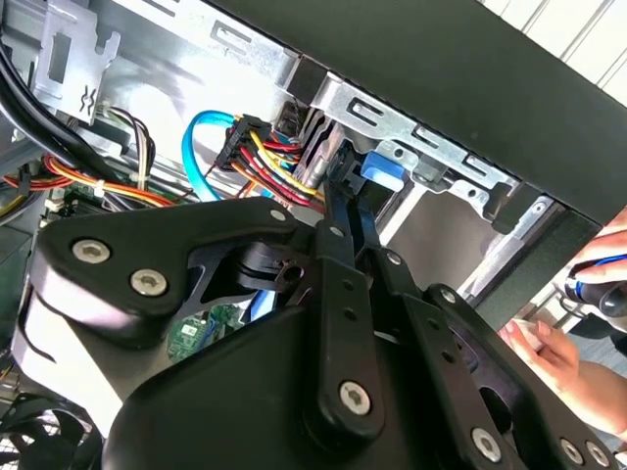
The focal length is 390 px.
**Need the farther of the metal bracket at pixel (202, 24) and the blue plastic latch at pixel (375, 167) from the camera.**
blue plastic latch

